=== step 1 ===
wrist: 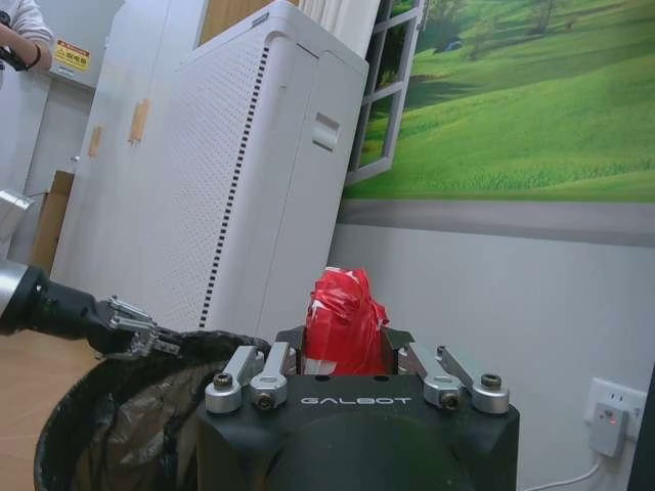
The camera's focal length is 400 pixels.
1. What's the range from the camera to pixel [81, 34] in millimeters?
2703
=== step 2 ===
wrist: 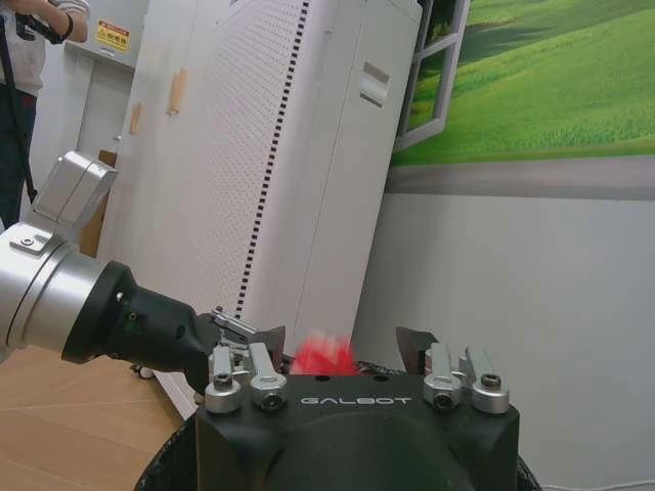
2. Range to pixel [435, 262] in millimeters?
1058
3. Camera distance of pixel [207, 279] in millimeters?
873
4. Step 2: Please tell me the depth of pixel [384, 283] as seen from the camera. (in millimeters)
1195
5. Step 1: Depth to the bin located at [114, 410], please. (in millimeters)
398
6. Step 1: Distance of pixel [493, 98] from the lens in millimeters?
997
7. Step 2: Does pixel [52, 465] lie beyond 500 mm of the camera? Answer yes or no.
yes
